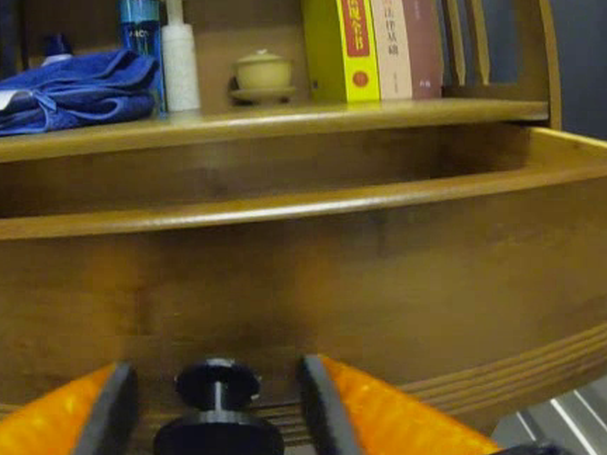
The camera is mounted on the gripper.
Input: Give the 3D distance separating the countertop at pixel (402, 114) and the folded blue towel at pixel (58, 93).
Output: Approx. 29.0 centimetres.
Input: Give the depth of the white pump bottle at pixel (177, 55) relative to the camera.
Output: Approx. 54.4 centimetres.
Input: The countertop at pixel (402, 114) closer than 70 centimetres to the lens? Write 1 for yes and 0 for no.
Output: 1
Input: From this vantage point, how far off is the folded blue towel at pixel (58, 93)?
Output: Approx. 34.6 centimetres.
Input: Which is farther away in this picture, the dark round knob at pixel (218, 427) or pixel (422, 132)?
Output: Pixel (422, 132).
Input: Are the camera and the small lidded cup at pixel (263, 75) less than 40 centimetres apart? Write 1 for yes and 0 for no.
Output: 0
Input: Camera-to-pixel (165, 239) range?
Output: Approx. 13.5 centimetres.
Input: For this image, is the camera closer to pixel (201, 339) or not, when compared with pixel (267, 84)? Write 1 for yes and 0 for no.
Output: 1
